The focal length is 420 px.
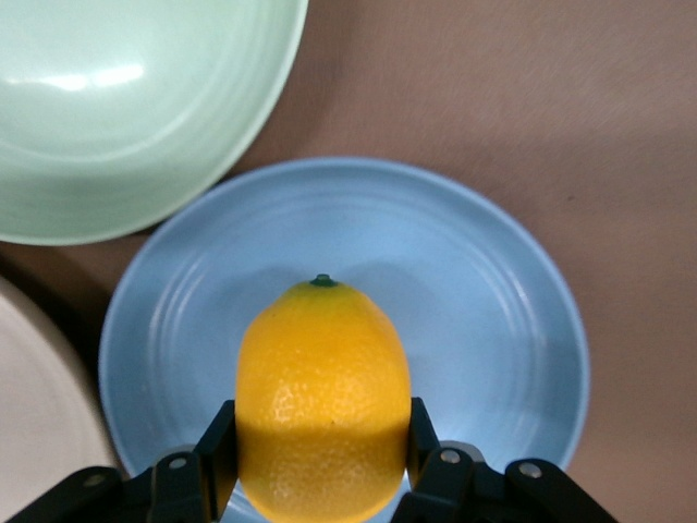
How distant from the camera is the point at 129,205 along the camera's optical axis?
157mm

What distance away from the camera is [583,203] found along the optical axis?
0.571 ft

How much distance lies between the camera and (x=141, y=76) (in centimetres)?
15.9

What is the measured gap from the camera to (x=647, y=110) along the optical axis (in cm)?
16.3

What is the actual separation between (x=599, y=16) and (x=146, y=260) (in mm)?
193

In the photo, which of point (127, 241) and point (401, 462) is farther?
point (127, 241)

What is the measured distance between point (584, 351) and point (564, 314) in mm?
17

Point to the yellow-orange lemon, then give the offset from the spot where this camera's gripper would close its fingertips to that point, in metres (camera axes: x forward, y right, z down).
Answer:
(323, 398), offset (-0.040, 0.003, -0.020)

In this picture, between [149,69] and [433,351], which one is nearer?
[149,69]

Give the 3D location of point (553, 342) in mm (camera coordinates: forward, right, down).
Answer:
(172, 83, 33)

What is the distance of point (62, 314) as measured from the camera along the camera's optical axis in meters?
0.193

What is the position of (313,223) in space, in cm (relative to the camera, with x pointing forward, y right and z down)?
(16.6, -1.5, -1.5)

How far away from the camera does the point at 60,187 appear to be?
0.164 m

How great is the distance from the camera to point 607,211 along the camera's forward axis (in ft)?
0.573

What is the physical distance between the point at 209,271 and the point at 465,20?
0.138 meters

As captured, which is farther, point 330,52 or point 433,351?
point 433,351

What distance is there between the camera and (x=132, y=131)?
163 millimetres

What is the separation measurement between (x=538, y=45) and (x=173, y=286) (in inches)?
6.69
